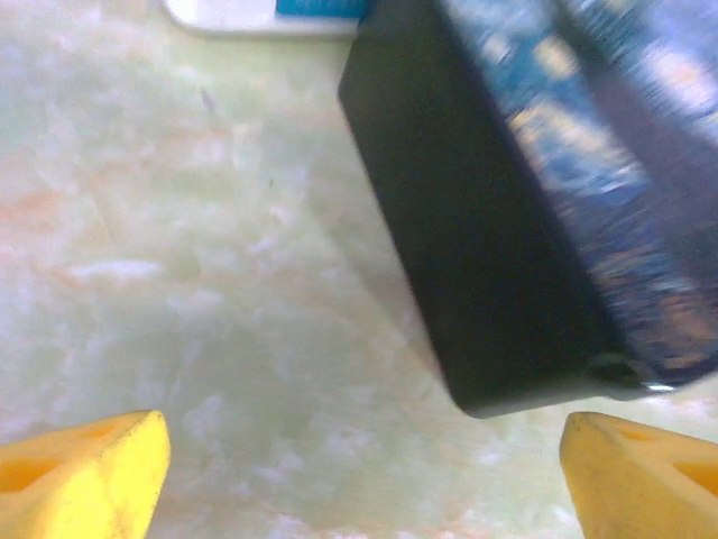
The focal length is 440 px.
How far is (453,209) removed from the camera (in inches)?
5.88

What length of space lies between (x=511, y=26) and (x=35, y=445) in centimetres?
16.5

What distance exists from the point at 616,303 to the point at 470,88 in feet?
0.238

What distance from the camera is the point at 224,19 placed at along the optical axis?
19.8 cm

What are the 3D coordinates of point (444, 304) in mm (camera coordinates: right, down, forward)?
(32, 13, 166)

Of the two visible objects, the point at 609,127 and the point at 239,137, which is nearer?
the point at 609,127

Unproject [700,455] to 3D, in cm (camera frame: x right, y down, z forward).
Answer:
(5.5, 3.0, 7.1)

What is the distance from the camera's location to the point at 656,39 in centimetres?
16.0

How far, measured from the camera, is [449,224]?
0.154 meters

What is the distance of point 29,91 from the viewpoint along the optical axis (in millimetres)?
179

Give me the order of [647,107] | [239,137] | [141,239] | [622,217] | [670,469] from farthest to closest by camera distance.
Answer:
[239,137]
[141,239]
[647,107]
[622,217]
[670,469]

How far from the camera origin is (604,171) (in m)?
0.124

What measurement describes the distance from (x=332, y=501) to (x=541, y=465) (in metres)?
0.085

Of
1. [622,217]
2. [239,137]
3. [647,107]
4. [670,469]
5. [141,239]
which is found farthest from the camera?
[239,137]

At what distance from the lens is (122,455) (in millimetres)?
78

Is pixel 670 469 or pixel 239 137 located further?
pixel 239 137

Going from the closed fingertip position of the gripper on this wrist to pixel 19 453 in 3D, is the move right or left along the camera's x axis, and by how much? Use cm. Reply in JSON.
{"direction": "left", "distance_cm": 5.7}

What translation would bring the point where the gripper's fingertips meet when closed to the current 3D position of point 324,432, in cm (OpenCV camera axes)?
(-1.3, 2.8, 6.1)

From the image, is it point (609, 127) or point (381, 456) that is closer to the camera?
point (609, 127)

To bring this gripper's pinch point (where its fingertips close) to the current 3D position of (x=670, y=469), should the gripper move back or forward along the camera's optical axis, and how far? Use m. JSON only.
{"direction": "back", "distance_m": 0.029}

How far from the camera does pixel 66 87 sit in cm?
18.5

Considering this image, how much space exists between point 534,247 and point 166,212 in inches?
5.37

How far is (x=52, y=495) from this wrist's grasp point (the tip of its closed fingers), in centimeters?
5.6

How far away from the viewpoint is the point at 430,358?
0.179 meters

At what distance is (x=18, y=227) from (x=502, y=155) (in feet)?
0.548

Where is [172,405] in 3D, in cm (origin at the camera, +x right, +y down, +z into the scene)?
(-6.3, 4.6, 14.7)

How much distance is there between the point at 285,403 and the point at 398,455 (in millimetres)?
45
